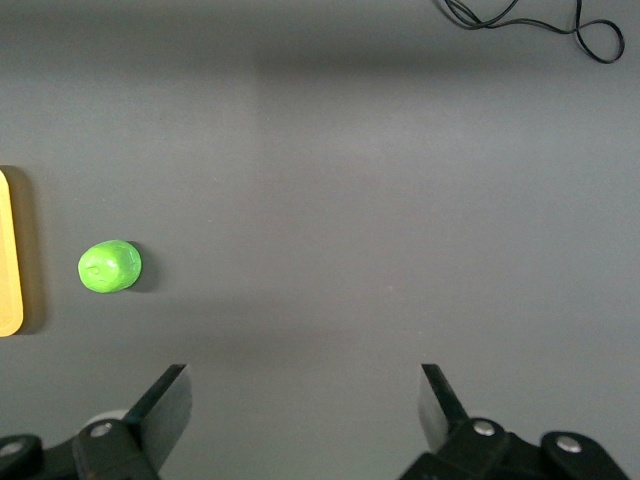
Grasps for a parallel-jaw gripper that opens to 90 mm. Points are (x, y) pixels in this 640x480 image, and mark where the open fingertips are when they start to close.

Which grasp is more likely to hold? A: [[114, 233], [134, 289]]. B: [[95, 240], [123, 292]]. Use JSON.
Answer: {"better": "B", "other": "slips"}

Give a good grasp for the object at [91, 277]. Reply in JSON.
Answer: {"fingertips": [[97, 237], [122, 295]]}

